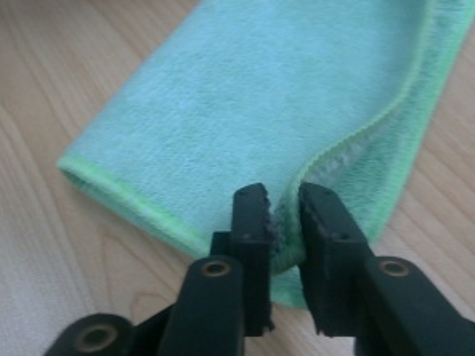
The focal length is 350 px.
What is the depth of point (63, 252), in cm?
13.5
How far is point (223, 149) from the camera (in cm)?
14.3
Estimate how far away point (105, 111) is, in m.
0.155
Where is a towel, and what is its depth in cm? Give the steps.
Position in the image: (281, 97)
Endpoints: (169, 38), (410, 169)
Apparent span = √((410 − 169)² + (169 − 38)²) = 274 px
Actual span ≈ 12.8 cm
Depth = focal length × actual span ÷ apparent span = 350 × 12.8 ÷ 274 = 16.4 cm
